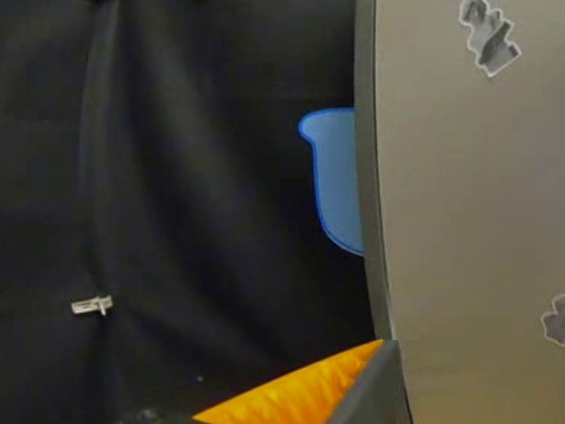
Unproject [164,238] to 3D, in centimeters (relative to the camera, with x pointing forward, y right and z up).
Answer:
(99.8, -26.6, -7.1)

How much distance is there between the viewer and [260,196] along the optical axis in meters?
0.966

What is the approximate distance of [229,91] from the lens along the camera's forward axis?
94.5cm

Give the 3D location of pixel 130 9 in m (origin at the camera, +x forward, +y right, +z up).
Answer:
(0.946, -0.399, 0.467)

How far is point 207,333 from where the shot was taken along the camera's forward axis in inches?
40.20

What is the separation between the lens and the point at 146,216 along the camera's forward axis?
99.2cm

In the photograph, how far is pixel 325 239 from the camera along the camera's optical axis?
3.131 ft

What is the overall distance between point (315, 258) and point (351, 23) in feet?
1.788

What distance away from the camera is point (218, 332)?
1.021m

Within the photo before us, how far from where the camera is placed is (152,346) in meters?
1.023

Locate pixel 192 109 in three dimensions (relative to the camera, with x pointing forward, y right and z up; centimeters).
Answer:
(96.1, -20.1, 22.7)

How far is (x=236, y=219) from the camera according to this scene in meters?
0.980

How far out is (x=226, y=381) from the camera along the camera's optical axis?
1034 millimetres

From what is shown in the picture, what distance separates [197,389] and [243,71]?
2.643ft
